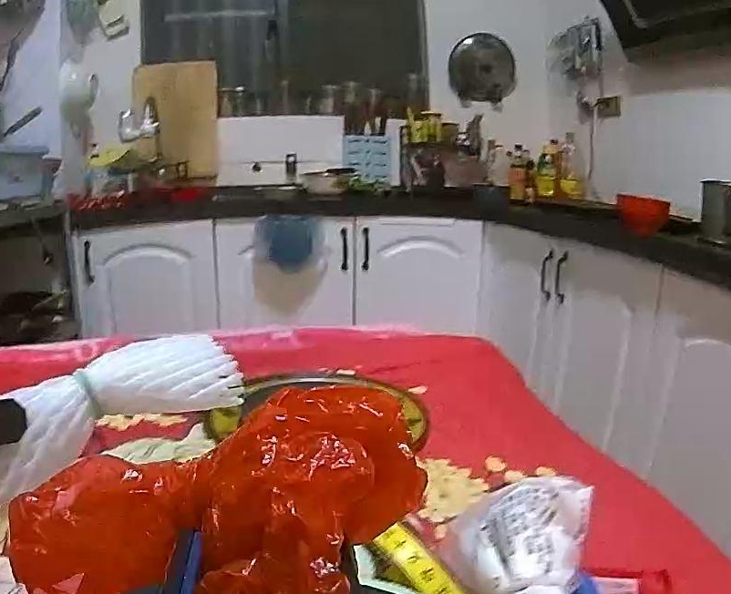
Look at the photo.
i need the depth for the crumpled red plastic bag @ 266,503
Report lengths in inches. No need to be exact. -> 4
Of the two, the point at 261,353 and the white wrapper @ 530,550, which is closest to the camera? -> white wrapper @ 530,550
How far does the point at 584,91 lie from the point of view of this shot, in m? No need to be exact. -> 2.01
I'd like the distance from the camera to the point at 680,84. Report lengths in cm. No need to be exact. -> 149
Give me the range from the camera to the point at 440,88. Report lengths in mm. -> 2218
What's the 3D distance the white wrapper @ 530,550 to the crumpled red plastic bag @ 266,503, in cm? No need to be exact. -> 18
